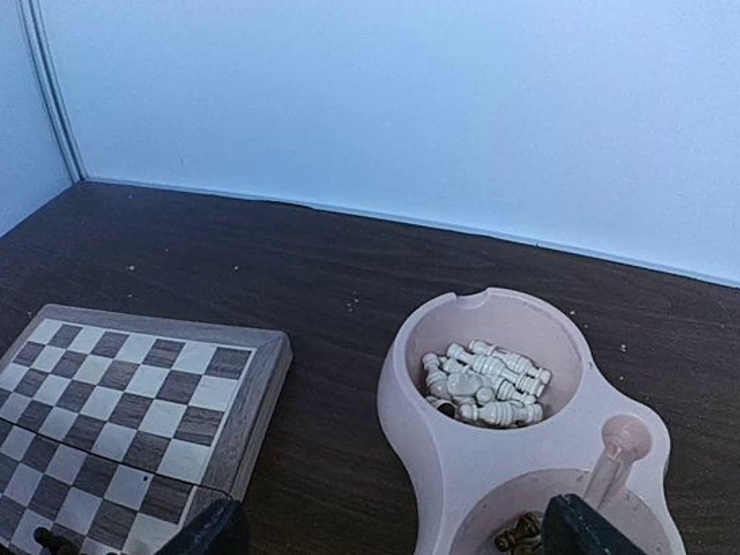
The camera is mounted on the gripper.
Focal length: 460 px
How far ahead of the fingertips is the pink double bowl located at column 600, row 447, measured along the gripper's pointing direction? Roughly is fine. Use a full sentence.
Along the tool axis, the pink double bowl located at column 600, row 447 sits beyond the tool tip by 0.11 m.
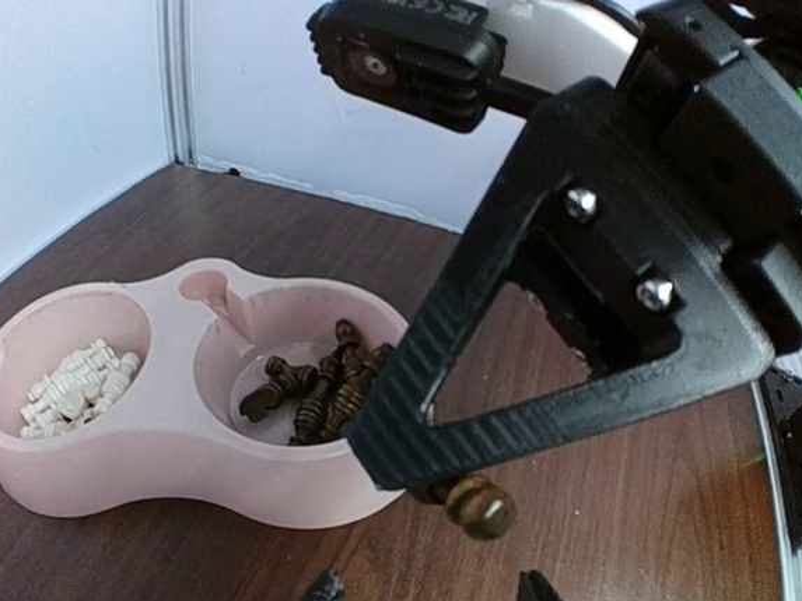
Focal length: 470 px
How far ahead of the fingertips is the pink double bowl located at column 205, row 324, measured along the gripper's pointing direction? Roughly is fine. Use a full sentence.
Along the tool axis, the pink double bowl located at column 205, row 324 sits beyond the tool tip by 0.18 m.
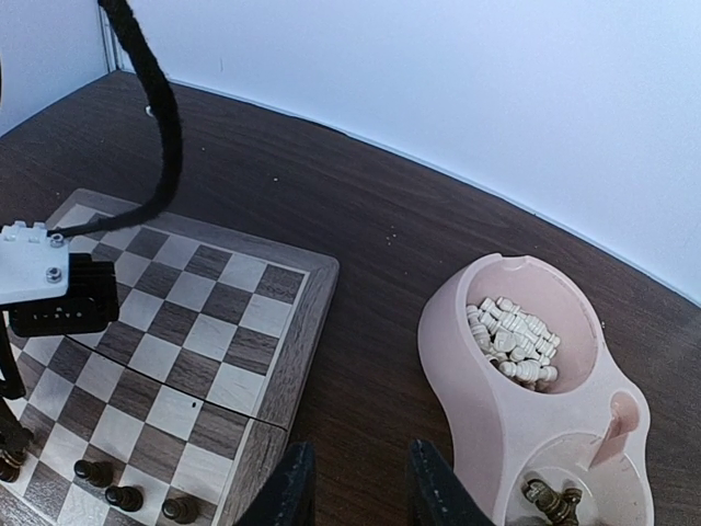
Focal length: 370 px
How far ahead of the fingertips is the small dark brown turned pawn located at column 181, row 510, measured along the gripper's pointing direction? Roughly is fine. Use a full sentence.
Along the tool axis, the small dark brown turned pawn located at column 181, row 510 sits beyond the tool tip by 0.02 m.
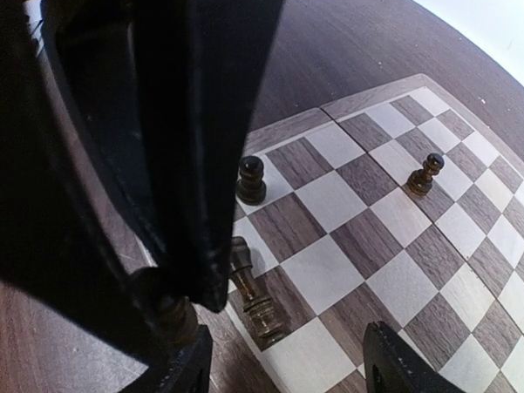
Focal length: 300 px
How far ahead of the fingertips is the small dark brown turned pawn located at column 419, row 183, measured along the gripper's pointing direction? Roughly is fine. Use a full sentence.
Along the tool axis, the small dark brown turned pawn located at column 419, row 183 sits beyond the tool tip by 0.09 m.
